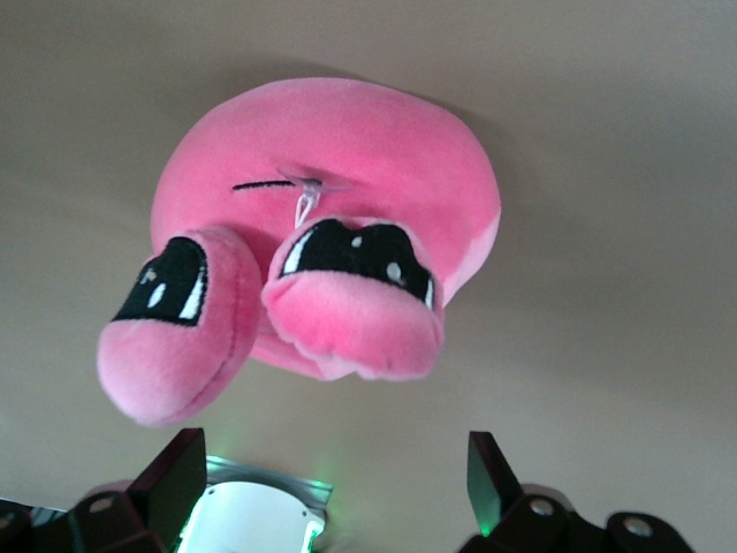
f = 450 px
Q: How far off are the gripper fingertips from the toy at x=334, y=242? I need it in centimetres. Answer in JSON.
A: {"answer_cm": 7.6}
